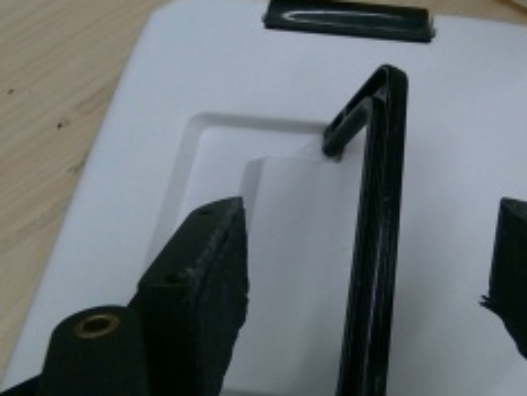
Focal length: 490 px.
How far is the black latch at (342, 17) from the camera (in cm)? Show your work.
Actual span ~ 6.9 cm
Edge pixels: (267, 11), (431, 26)
Apparent span = sqrt((431 - 267)**2 + (26 - 11)**2) = 165 px
Distance = focal length * actual span / apparent span = 490 * 6.9 / 165 = 20.5 cm
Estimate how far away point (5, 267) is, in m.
0.189
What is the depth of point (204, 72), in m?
0.192
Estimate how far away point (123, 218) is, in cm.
16.7
